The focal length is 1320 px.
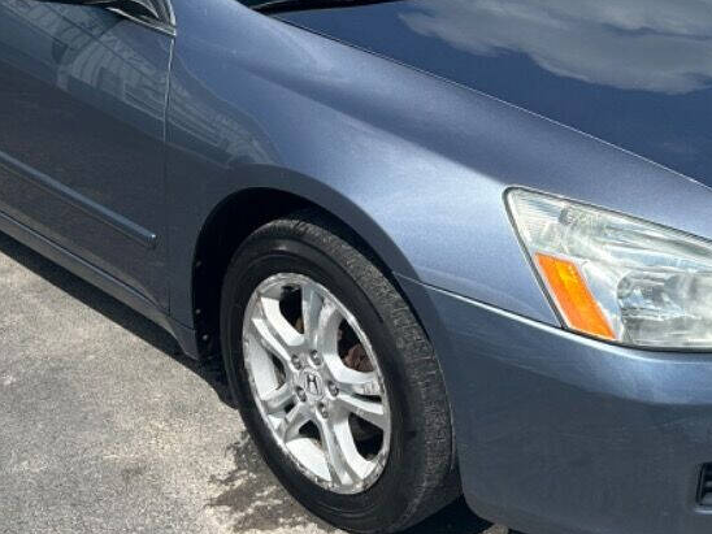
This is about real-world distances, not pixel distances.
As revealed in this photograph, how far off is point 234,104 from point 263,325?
1.62 feet

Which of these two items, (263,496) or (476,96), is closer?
(476,96)

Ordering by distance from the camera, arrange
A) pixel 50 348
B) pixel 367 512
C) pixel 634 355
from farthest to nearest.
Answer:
pixel 50 348
pixel 367 512
pixel 634 355

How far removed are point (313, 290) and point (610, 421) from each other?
721 mm

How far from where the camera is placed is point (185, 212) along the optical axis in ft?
9.92

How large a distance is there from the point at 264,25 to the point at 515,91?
61 cm

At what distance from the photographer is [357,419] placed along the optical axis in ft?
9.43

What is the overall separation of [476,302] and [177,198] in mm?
909

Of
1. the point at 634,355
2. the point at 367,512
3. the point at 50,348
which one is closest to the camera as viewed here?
the point at 634,355

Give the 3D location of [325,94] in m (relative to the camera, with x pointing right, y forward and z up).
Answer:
(-0.06, 2.71, 0.36)

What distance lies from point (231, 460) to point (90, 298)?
3.56 feet

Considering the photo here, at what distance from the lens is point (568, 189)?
2.40 metres

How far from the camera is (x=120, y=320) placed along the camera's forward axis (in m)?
4.00

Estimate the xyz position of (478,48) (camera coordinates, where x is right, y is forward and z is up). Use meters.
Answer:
(0.27, 2.83, 0.47)

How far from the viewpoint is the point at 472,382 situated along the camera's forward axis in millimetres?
2480

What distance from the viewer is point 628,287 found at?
233 cm

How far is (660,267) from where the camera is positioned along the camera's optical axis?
7.65ft

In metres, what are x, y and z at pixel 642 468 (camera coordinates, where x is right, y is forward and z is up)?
(0.51, 2.35, -0.35)

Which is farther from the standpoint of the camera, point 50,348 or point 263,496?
point 50,348

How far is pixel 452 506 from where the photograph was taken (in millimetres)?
3034

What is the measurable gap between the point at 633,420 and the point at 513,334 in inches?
10.1

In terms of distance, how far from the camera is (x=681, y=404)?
7.49 feet

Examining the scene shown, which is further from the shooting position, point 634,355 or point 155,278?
point 155,278
